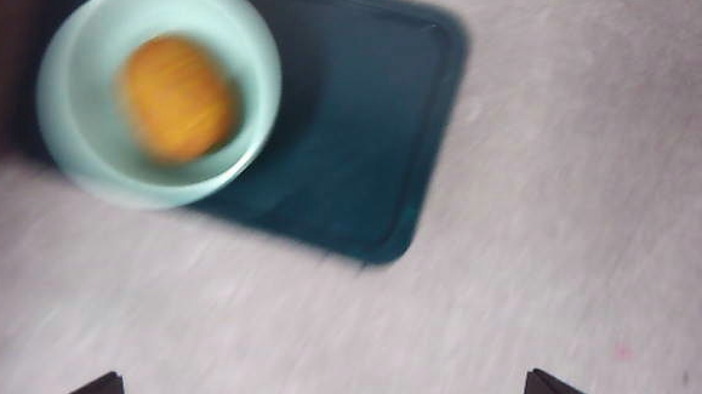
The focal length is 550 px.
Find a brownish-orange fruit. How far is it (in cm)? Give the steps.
Position in the image: (175, 97)
Opposite edges: (149, 40), (205, 153)
Span in the image = sqrt((205 - 149)^2 + (153 - 40)^2) = 126 px
Actual span: about 7.0 cm
Distance = focal length * actual span / span in the image = 550 * 7.0 / 126 = 30.6 cm
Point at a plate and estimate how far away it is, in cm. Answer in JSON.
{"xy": [375, 152], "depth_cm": 33.8}
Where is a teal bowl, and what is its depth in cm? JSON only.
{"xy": [73, 103], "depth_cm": 30.4}
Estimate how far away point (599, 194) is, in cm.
32.9
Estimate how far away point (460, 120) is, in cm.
33.7
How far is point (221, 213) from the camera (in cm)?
34.6
